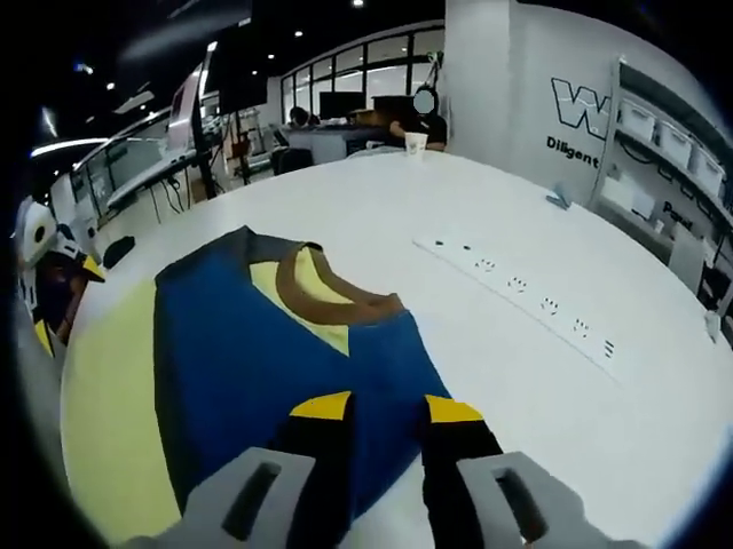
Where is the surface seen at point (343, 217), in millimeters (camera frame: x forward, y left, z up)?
(335, 52, 98)

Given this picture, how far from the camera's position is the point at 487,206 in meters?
0.394

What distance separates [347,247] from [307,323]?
0.121 m

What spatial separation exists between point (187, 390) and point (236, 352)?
52mm

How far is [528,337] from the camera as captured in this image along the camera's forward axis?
0.177m

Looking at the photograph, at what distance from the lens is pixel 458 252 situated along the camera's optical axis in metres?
0.270

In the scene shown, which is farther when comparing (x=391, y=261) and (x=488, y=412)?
(x=391, y=261)

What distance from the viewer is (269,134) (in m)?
3.536

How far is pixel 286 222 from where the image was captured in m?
0.327

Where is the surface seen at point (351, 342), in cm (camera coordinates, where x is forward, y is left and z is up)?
(16.4, 2.0, -3.9)

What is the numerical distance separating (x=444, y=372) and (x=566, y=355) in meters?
0.118

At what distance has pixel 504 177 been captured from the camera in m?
0.593

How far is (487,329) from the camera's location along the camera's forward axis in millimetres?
185

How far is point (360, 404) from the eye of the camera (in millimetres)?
131

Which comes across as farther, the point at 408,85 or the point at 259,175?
the point at 259,175

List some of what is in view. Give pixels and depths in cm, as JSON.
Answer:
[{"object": "white power strip", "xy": [515, 286], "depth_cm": 22.7}, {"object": "collar", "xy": [332, 292], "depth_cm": 20.5}]

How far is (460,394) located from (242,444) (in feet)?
0.466

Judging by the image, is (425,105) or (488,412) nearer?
(488,412)
